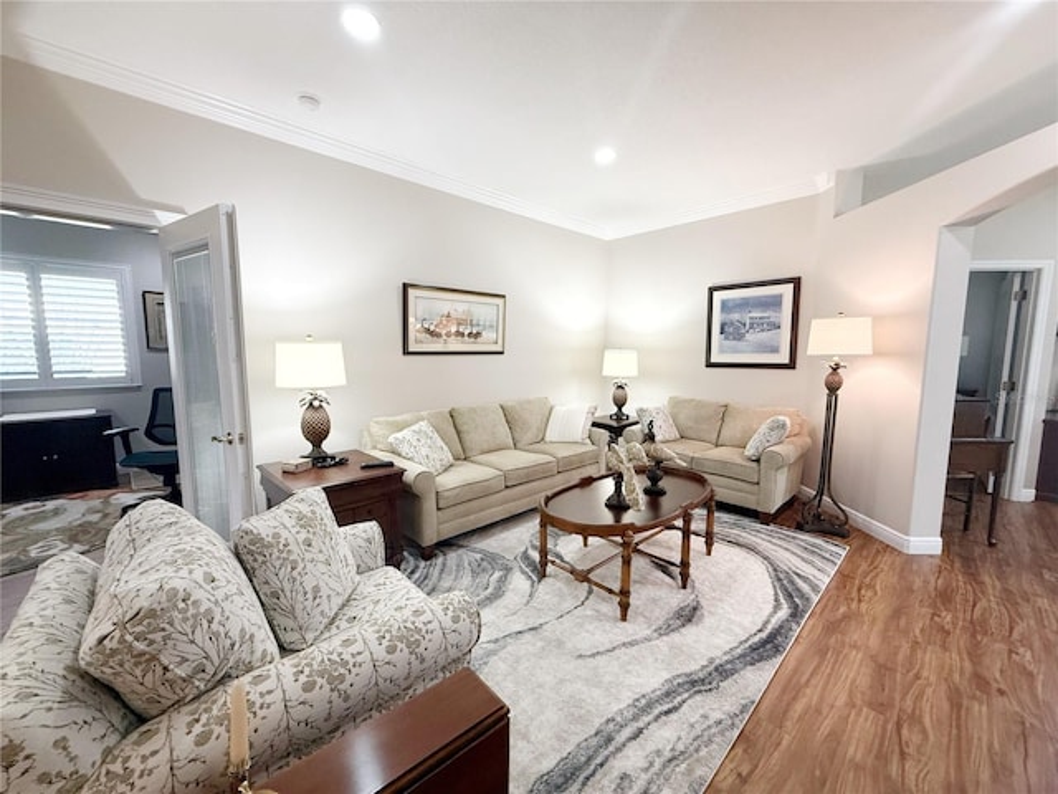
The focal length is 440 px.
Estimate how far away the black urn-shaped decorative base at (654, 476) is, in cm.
278.3
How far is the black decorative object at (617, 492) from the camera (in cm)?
253.5
